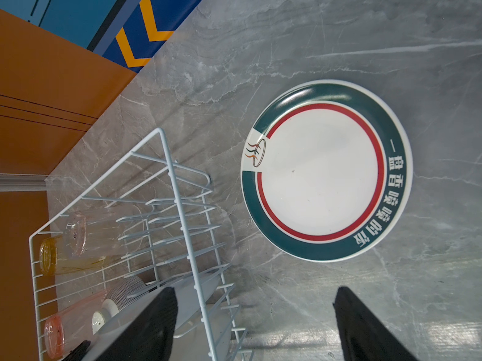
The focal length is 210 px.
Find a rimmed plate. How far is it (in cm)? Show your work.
Pixel: (325, 170)
Edge pixels: (241, 181), (411, 160)
Size in pixels = sqrt((411 - 241)**2 + (181 - 160)**2) = 171 px
Physical size ~ 18.1 cm
Depth = focal length * physical size / size in pixels = 210 * 18.1 / 171 = 22.2 cm
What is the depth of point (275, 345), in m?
0.267
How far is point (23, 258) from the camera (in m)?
0.653
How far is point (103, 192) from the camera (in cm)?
50.8
